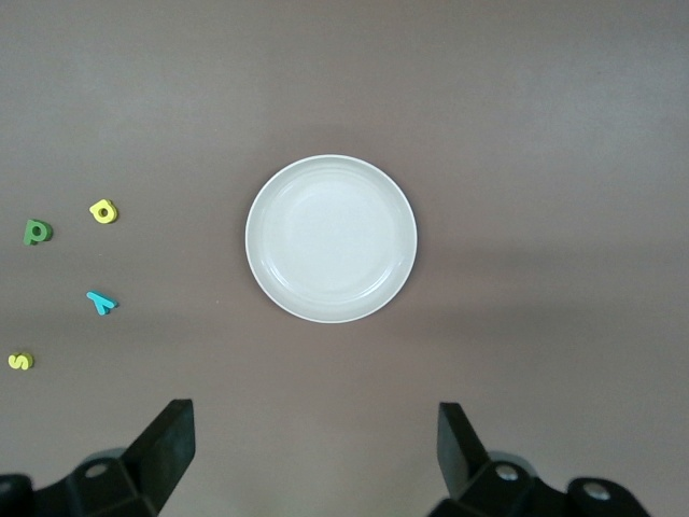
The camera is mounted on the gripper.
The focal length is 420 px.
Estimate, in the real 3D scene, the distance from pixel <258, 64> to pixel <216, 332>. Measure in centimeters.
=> 32.5 centimeters
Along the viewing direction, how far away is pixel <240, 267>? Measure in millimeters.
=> 511 millimeters
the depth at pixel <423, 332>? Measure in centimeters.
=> 53.2 centimeters
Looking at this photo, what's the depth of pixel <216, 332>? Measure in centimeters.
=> 53.0 centimeters
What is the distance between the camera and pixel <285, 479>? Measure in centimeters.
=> 58.1 centimeters
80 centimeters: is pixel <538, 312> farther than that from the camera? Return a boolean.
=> False
